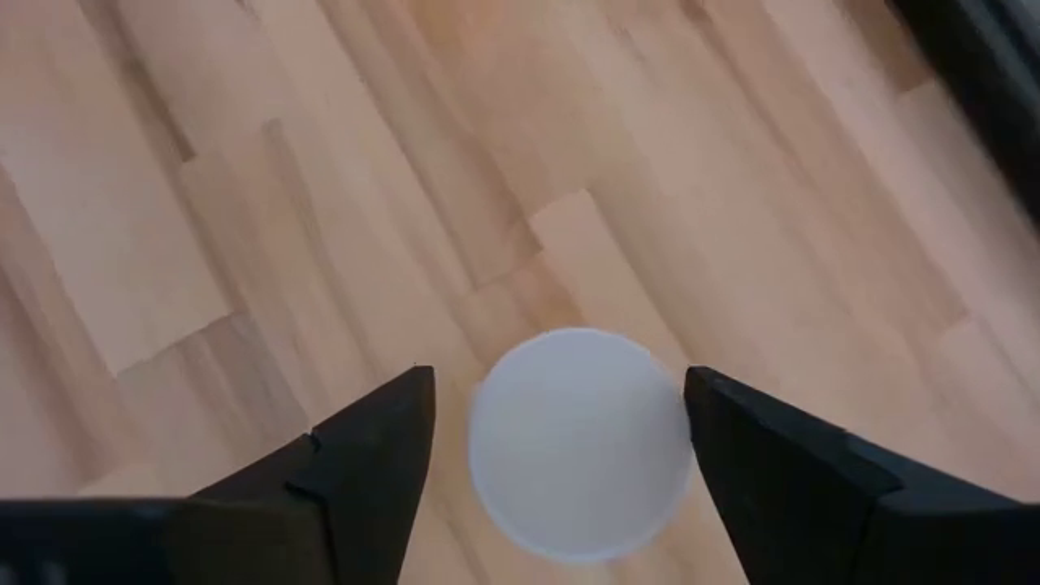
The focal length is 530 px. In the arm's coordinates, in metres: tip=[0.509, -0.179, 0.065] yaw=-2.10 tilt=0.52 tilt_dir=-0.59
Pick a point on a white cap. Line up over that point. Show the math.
White cap: pixel (579, 423)
Going straight down, the gripper lands at: (566, 386)
Gap right in the picture ~ 0.001 m
Gap up in the picture ~ -0.008 m
Picture right, in the arm's axes = (cos(yaw), sin(yaw)) = (cos(-2.10), sin(-2.10)) = (-0.505, -0.863)
Picture up, in the arm's axes = (-sin(yaw), cos(yaw)) = (0.863, -0.505)
Move = gap right * picture right + gap up * picture up = 0.001 * (-0.505, -0.863) + (-0.008) * (0.863, -0.505) = (-0.007, 0.003) m
Target = tip + move = (0.509, -0.179) + (-0.007, 0.003) = (0.502, -0.176) m
Distance to move = sqrt((-0.007)**2 + 0.003**2) = 0.008 m
Lined up before the move (within 0.02 m)? 0.008 < 0.02, so yes
